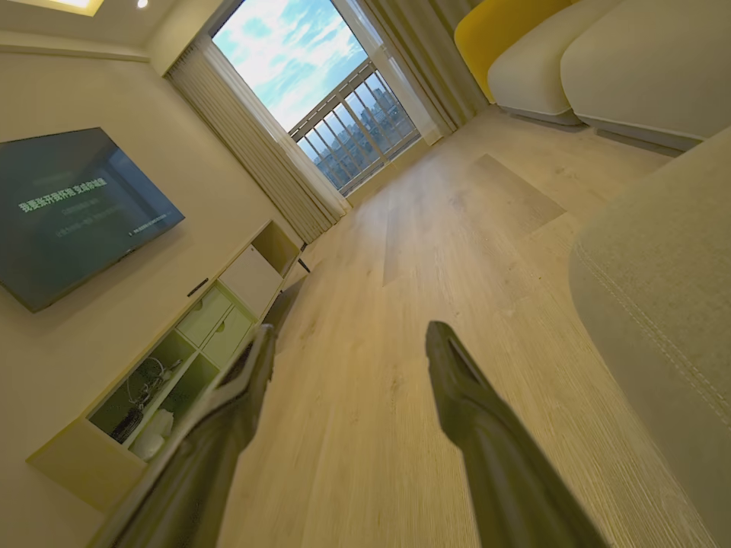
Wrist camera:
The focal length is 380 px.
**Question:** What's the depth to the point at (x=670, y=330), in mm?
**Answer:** 280

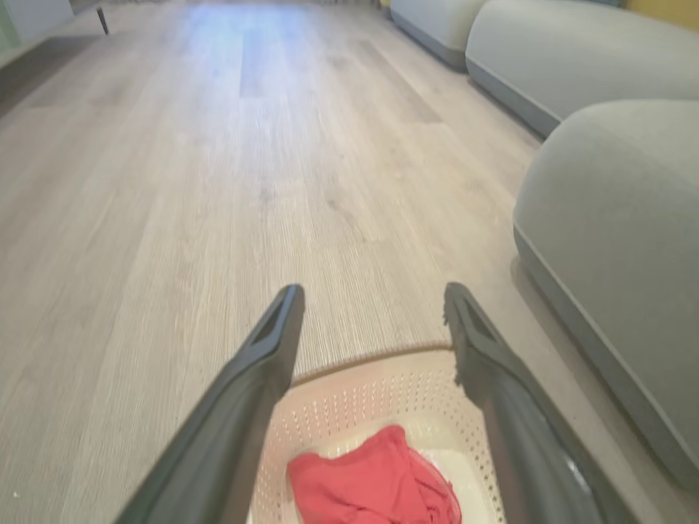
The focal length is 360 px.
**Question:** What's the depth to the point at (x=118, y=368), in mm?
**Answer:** 582

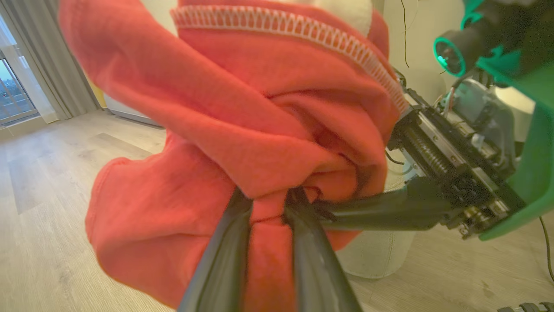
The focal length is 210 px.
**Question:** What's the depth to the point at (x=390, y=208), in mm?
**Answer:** 109

